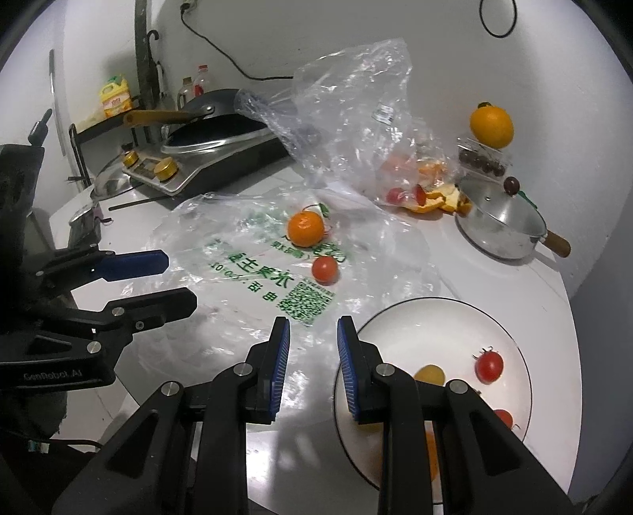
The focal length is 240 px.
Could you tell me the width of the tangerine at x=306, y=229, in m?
0.046
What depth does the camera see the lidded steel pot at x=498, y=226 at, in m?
0.257
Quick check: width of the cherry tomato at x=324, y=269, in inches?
1.1
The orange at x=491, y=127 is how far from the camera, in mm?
318
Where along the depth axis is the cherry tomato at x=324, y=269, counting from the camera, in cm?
25.1
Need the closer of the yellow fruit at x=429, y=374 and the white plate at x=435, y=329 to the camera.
yellow fruit
